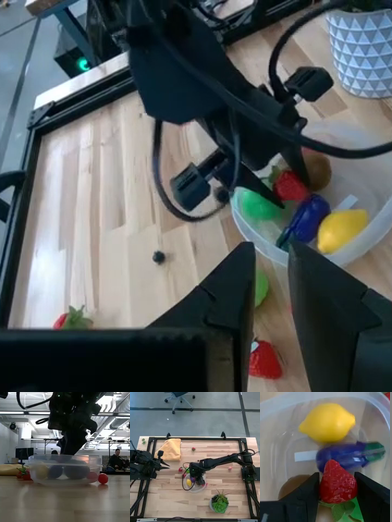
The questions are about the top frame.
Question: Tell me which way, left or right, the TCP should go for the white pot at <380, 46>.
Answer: Right

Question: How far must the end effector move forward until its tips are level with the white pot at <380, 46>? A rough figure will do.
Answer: 36 centimeters

